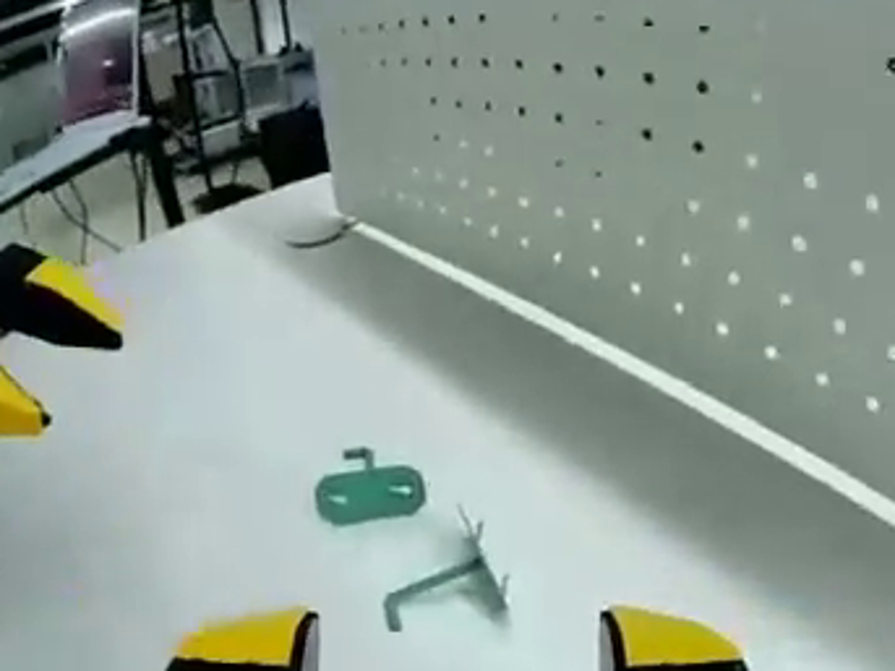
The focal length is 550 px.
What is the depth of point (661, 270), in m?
0.244
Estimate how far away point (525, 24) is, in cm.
23.5
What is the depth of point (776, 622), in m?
0.160
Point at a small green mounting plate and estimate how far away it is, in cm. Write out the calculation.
Position in the image: (364, 494)
Edge pixels: (317, 485), (424, 485)
Size in pixels = 424 - 317 = 107 px
True size ≈ 4.3 cm
Depth = focal length × true size / size in pixels = 550 × 4.3 / 107 = 22.1 cm
